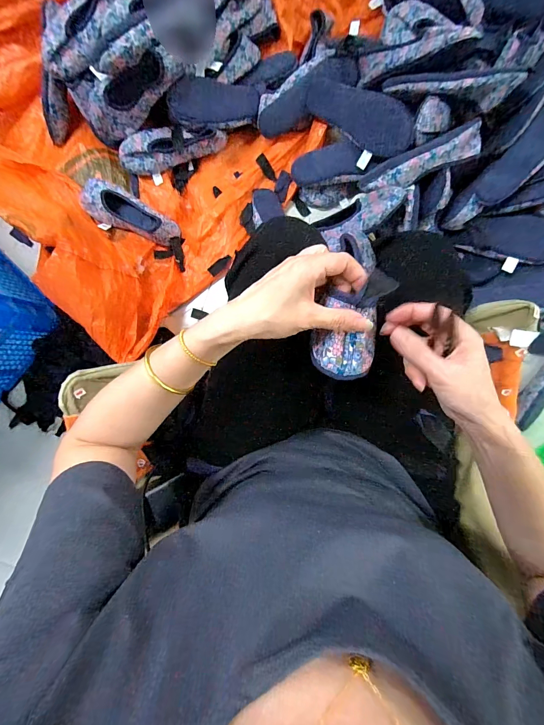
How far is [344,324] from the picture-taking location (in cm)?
29.1

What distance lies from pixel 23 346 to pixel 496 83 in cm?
118.2

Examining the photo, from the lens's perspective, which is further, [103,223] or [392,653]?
[103,223]

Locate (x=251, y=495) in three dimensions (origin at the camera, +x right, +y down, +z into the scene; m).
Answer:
(-0.021, 0.140, 0.337)

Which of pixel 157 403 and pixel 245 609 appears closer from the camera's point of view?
pixel 245 609

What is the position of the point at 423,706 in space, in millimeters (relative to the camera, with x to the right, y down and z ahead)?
(79, 179, 166)

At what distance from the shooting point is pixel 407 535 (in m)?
0.284

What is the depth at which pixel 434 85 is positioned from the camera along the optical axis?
2.117ft

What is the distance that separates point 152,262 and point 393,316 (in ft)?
2.255

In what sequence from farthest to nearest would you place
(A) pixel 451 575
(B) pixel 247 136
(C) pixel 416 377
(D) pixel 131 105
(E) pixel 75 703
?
1. (B) pixel 247 136
2. (D) pixel 131 105
3. (C) pixel 416 377
4. (A) pixel 451 575
5. (E) pixel 75 703

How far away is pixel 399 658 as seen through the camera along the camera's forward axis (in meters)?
0.187

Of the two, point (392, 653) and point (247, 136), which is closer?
point (392, 653)

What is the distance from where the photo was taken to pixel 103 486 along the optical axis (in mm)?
268

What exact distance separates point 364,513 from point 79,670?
243 mm

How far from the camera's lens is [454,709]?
0.166 metres

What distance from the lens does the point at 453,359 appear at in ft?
0.951

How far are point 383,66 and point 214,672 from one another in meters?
1.006

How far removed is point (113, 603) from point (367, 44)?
1.053m

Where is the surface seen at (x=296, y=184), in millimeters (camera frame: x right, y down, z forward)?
(61, -447, 803)

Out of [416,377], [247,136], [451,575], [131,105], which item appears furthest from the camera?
[247,136]

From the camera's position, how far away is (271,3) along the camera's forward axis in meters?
0.771

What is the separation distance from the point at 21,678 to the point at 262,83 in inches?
41.12

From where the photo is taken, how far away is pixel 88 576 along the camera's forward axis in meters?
0.206
